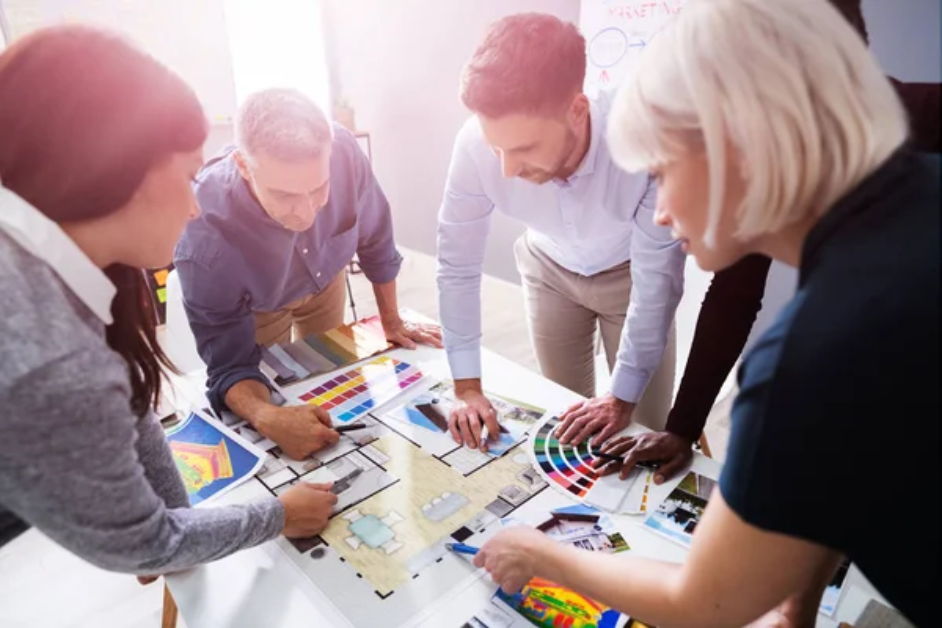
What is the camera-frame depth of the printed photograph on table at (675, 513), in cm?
95.8
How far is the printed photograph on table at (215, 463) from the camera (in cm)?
111.5
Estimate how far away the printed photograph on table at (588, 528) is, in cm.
92.6
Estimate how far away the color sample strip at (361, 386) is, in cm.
134.6
